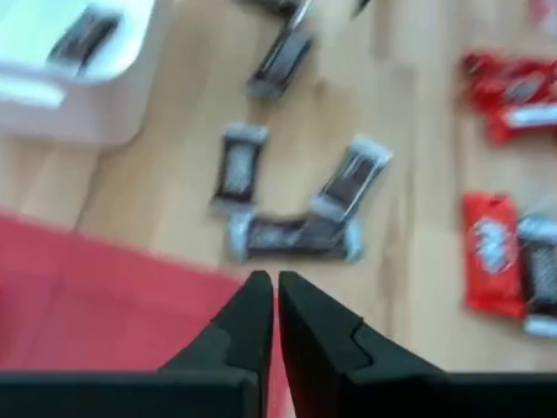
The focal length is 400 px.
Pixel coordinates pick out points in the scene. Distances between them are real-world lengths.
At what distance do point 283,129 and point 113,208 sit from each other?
14.1 centimetres

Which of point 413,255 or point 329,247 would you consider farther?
point 413,255

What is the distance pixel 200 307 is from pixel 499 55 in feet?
1.142

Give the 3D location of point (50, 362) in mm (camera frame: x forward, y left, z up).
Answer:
(209, 128, -86)

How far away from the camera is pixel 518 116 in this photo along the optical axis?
33.9 cm

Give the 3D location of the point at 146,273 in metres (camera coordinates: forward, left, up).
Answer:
(0.206, 0.071, -0.035)

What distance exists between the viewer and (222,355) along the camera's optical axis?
0.061 metres

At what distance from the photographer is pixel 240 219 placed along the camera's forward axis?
10.40 inches

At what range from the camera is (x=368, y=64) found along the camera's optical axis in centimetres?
36.5

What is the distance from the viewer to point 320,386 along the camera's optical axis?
69 millimetres

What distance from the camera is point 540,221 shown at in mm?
307

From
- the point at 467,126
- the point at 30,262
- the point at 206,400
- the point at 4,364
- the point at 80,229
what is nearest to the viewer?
the point at 206,400

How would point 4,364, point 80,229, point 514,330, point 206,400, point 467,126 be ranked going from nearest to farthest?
point 206,400 < point 4,364 < point 80,229 < point 514,330 < point 467,126

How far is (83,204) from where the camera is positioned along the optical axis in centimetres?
25.2

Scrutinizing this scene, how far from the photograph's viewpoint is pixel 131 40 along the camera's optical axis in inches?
12.24

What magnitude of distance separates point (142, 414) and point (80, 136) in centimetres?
25.7

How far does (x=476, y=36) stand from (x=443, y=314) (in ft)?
0.946

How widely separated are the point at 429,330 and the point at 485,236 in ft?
0.268

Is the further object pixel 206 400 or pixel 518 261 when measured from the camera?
pixel 518 261

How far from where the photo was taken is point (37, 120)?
238mm

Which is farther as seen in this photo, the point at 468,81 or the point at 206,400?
the point at 468,81

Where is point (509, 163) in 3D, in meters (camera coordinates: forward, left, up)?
(0.351, -0.190, 0.037)

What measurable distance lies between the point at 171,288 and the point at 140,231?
0.183 ft
